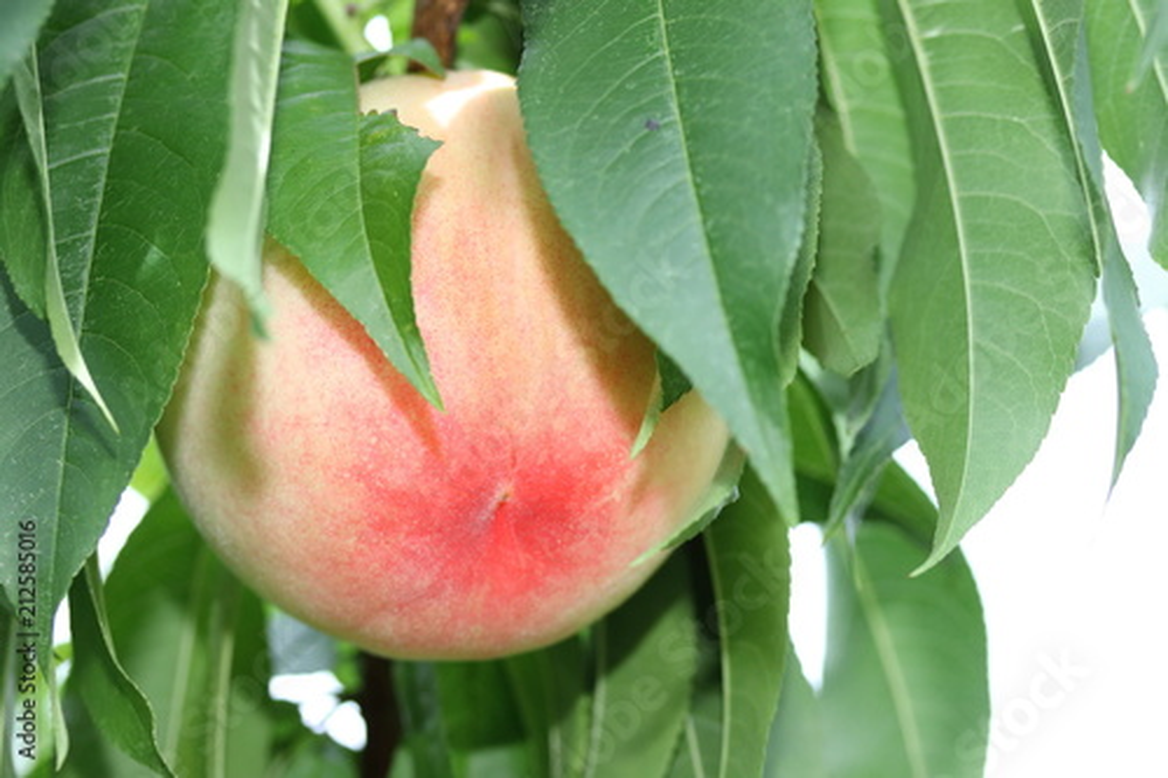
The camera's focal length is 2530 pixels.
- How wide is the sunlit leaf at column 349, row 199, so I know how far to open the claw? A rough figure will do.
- 2cm
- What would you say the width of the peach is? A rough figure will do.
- 8cm
